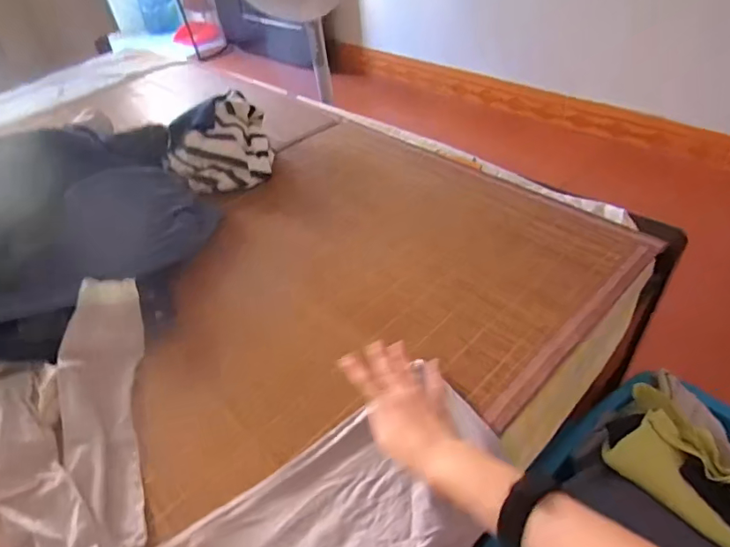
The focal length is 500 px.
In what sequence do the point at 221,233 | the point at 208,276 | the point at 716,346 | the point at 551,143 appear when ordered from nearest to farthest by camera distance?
1. the point at 208,276
2. the point at 221,233
3. the point at 716,346
4. the point at 551,143

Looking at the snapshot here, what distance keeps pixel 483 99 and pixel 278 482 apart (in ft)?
6.15

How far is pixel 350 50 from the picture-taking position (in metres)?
2.33

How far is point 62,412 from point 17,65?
89.20 inches

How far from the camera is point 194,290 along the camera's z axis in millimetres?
741

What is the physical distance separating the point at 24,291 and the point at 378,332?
1.608 feet

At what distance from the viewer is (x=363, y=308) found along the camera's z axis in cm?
71.6

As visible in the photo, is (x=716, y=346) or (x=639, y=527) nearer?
(x=639, y=527)

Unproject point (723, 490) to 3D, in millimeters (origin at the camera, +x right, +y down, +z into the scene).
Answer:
(415, 250, 575)

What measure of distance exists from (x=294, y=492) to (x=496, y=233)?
49.0 cm

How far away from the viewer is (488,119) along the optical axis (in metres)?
2.05

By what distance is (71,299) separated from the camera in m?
0.69

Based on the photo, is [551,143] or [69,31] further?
[69,31]

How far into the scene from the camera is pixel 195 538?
496 mm

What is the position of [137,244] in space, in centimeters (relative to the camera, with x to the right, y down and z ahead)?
(-33.7, -4.2, 73.5)

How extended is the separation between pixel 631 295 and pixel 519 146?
1356mm

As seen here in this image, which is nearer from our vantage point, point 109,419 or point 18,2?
point 109,419

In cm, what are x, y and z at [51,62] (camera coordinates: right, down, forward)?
(-143.5, -96.7, 227.7)

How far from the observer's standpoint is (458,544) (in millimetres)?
493

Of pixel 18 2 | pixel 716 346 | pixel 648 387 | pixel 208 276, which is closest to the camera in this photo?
pixel 648 387

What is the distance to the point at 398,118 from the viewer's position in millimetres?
2348

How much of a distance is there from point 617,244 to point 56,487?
78.8cm

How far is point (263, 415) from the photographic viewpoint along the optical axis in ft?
2.02
